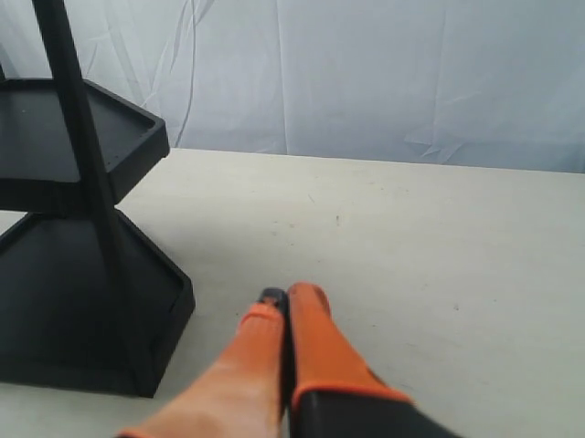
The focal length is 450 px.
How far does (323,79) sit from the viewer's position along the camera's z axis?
71.2 centimetres

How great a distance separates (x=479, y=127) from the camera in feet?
2.298

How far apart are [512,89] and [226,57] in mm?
436

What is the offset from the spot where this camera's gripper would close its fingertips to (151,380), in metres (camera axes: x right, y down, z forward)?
(-0.105, 0.104, 0.223)

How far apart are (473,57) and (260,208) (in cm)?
37.7

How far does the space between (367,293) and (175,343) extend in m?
0.183

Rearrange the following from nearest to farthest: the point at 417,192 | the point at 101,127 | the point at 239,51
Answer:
the point at 101,127 < the point at 417,192 < the point at 239,51

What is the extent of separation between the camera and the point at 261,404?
2.61 inches

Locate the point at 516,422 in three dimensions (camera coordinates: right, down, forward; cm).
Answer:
(15.7, 15.4, 31.6)

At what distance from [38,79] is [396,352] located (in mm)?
425

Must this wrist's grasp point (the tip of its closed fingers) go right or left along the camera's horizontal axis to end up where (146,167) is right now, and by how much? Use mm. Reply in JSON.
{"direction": "left", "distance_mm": 97}

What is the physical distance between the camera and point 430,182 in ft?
2.027

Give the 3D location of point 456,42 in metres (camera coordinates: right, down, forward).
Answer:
(0.235, -0.226, 0.647)

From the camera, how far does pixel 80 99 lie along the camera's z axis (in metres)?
0.232

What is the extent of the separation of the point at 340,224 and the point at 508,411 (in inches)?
10.55

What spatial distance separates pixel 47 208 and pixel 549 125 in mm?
680

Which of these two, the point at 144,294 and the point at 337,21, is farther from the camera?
the point at 337,21

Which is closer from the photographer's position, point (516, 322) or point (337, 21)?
point (516, 322)

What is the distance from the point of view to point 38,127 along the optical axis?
347 mm

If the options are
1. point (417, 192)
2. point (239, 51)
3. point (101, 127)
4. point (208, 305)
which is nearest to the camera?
point (101, 127)

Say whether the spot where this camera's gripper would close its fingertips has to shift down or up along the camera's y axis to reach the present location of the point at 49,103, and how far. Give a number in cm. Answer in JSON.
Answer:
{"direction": "up", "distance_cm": 11.8}

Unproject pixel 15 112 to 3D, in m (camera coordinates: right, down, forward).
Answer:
(-0.232, -0.074, 0.383)

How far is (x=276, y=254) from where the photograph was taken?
19.56 inches

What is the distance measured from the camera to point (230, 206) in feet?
1.939

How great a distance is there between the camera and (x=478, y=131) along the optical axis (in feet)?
2.310

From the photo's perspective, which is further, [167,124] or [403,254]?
[167,124]

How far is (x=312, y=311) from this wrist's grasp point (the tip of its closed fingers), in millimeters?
23
